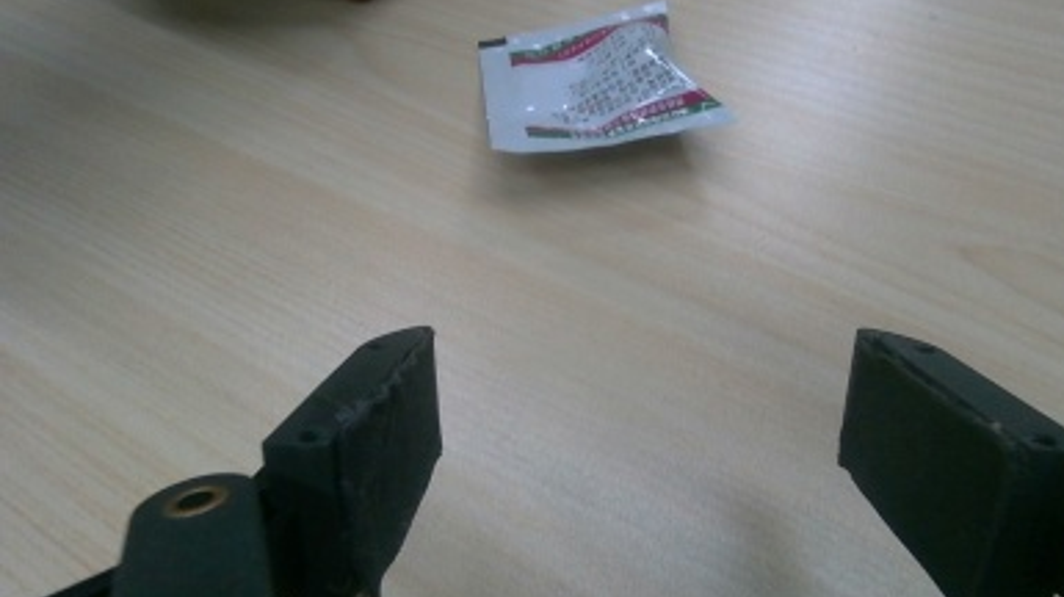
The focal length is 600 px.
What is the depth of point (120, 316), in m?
0.153
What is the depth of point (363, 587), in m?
0.068
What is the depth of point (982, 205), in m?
0.174
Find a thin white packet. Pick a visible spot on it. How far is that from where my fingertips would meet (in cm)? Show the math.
Where the fingertips would meet: pixel (632, 355), depth ~ 11.2 cm
Thin white packet: pixel (587, 87), depth ~ 19.1 cm
Ahead = object depth - fingertip depth = 19.1 - 11.2 = 7.9 cm
Right of the fingertips ~ -0.8 cm
Down from the fingertips ~ -8.1 cm
Total distance = sqrt(ahead**2 + right**2 + down**2) = sqrt(7.9**2 + (-0.8)**2 + (-8.1)**2) = 11.3 cm
